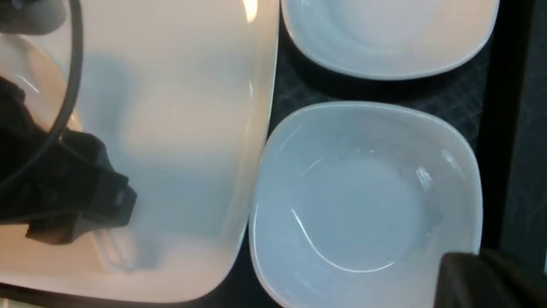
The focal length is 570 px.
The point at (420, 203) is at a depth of 13 in.
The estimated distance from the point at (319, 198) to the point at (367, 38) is 4 in.
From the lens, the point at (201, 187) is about 14 in away.
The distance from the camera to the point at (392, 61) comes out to 14 in.
